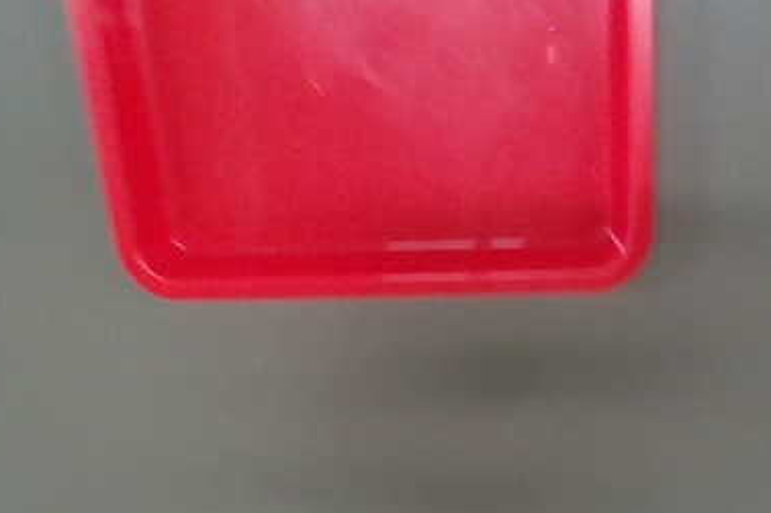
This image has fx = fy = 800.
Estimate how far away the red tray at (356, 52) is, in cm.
46.9
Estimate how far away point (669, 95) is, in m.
0.470
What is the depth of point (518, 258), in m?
0.499
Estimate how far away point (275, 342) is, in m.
0.544
